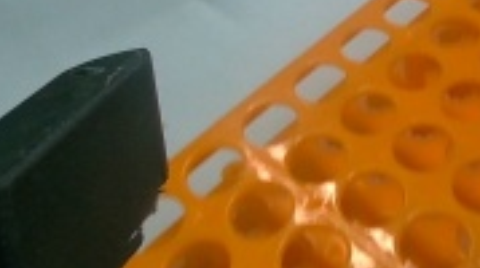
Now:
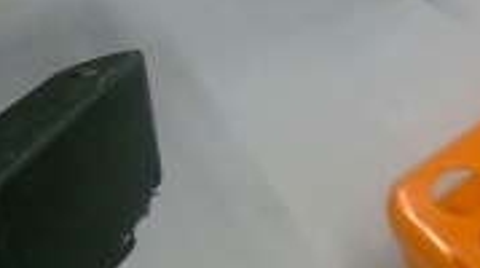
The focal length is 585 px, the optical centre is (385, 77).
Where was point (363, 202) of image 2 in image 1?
hidden
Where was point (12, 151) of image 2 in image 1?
on the gripper
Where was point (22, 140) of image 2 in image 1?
on the gripper
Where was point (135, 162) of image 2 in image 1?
on the gripper
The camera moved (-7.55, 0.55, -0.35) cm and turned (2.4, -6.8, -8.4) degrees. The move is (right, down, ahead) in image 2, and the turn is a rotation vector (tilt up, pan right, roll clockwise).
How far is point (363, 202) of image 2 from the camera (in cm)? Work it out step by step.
Same point in image 1: hidden, so can't triangulate
Depth by eye ≈ 23.7 cm
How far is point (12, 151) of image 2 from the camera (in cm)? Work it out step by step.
Same point in image 1: it moves with the camera, so can't triangulate
Depth by eye ≈ 6.3 cm
